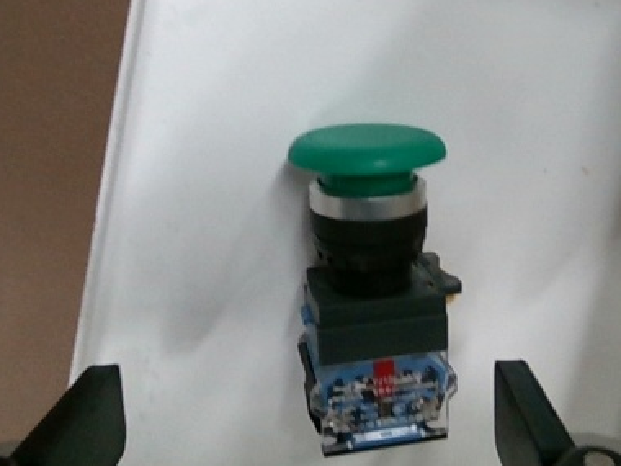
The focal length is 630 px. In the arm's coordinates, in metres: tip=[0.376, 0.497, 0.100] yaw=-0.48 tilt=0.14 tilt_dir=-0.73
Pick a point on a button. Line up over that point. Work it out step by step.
Button: pixel (370, 290)
Spot straight below the gripper: (308, 375)
Error right in the picture ≈ 0.014 m
Error up in the picture ≈ 0.028 m
Picture right, in the arm's axes = (cos(yaw), sin(yaw)) = (cos(-0.48), sin(-0.48)) = (0.887, -0.462)
Picture up, in the arm's axes = (-sin(yaw), cos(yaw)) = (0.462, 0.887)
Move = error right · picture right + error up · picture up = 0.014 · (0.887, -0.462) + 0.028 · (0.462, 0.887) = (0.025, 0.018) m
Goal = tip + move = (0.376, 0.497) + (0.025, 0.018) = (0.401, 0.515) m
Length of the move = √(0.025² + 0.018²) = 0.031 m
Lined up to begin with (within 0.02 m)? 0.031 ≥ 0.02, so no
